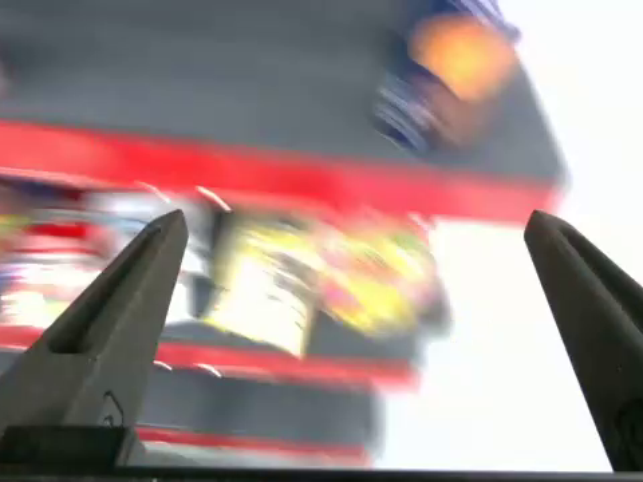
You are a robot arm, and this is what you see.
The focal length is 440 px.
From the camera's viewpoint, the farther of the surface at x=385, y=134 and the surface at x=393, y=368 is the surface at x=393, y=368.
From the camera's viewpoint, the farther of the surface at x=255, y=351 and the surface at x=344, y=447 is the surface at x=344, y=447.
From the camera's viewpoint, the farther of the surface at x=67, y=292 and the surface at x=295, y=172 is the surface at x=67, y=292.
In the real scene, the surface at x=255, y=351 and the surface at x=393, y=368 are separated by 21.5 cm, point to point.
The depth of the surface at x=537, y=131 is 36.9 cm.
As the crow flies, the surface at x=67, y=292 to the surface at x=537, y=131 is 65.5 cm.
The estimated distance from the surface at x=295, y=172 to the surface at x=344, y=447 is 85.3 cm.
